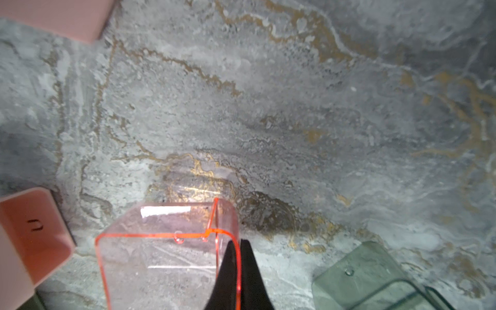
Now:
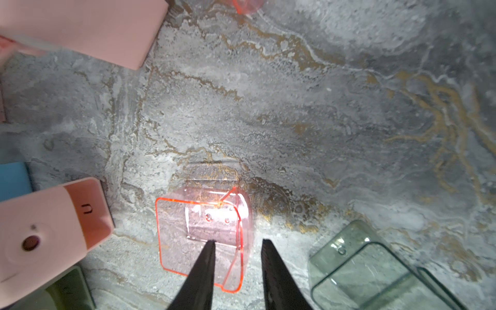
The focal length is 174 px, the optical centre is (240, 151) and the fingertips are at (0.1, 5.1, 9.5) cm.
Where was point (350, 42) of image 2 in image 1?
[387, 28]
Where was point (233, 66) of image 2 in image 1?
[231, 49]
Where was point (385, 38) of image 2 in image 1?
[431, 27]
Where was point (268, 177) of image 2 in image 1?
[270, 192]
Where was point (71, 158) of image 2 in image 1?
[4, 161]
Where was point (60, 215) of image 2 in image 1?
out of view
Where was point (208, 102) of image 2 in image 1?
[196, 96]
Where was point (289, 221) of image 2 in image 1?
[293, 240]
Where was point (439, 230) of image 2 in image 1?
[453, 250]
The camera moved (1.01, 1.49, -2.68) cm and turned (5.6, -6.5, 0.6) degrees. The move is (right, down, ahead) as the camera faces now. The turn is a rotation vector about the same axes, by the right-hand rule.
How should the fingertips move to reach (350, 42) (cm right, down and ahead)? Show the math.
Match in image 1: (387, 28)
Lens distortion: small
With the camera's turn undone = (387, 28) rotated by (-5.6, 6.5, -0.6) degrees = (412, 39)
Shift in x = 412 - 350 = 62 px
Pixels from centre = 412 - 240 = 172 px
Depth = (focal length * move right - pixels from centre * move ahead) / shift = (174 * 1.01 - 172 * (-2.68)) / 62 = (175.74 - (-460.96)) / 62 = 636.7 / 62 = 10.3 cm
Right of the camera ≈ 6.6 cm
Down from the camera ≈ -6.1 cm
From the fingertips = (right, down, depth) - fingertips = (6.6, -6.1, 10.3) - (0.1, 5.1, 9.5) = (6.5, -11.2, 0.8) cm
Between the fingers? no
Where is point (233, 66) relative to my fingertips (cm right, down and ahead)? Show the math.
Match in image 1: (231, 49)
Lens distortion: small
With the camera's turn undone = (231, 49) rotated by (-5.6, 6.5, -0.6) degrees = (250, 71)
Shift in x = 250 - 233 = 17 px
Pixels from centre = 250 - 240 = 10 px
Depth = (focal length * move right - pixels from centre * move ahead) / shift = (174 * 1.01 - 10 * (-2.68)) / 17 = (175.74 - (-26.8)) / 17 = 202.54 / 17 = 11.9 cm
Right of the camera ≈ -0.5 cm
Down from the camera ≈ -5.4 cm
From the fingertips = (right, down, depth) - fingertips = (-0.5, -5.4, 11.9) - (0.1, 5.1, 9.5) = (-0.6, -10.5, 2.4) cm
Between the fingers? no
